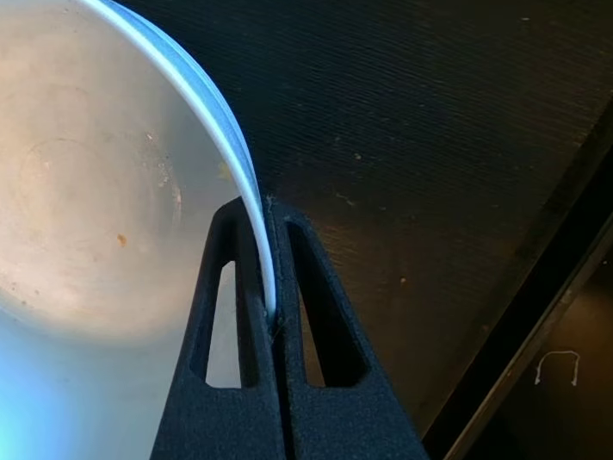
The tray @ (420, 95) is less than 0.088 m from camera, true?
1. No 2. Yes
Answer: 1. No
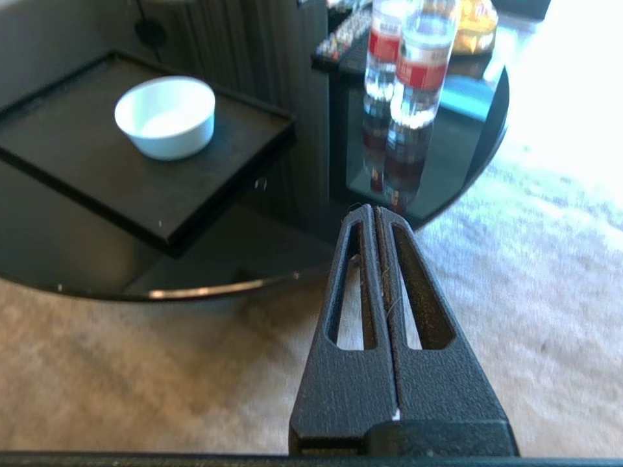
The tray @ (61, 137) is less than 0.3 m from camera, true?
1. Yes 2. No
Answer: 2. No
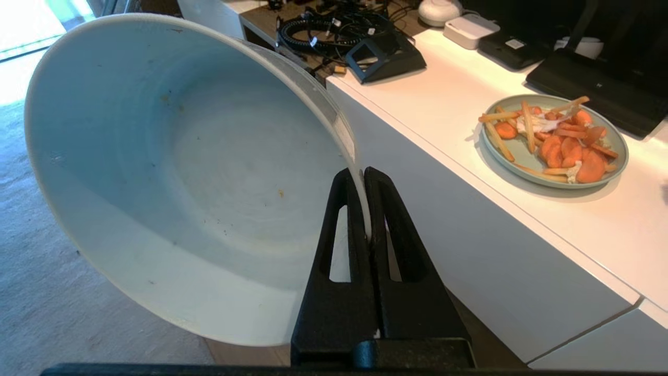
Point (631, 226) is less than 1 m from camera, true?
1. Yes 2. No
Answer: 1. Yes
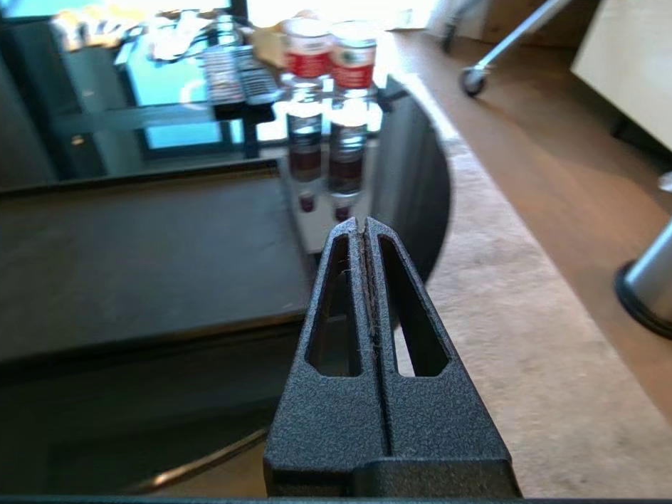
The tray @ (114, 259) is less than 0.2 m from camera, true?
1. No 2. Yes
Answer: 1. No
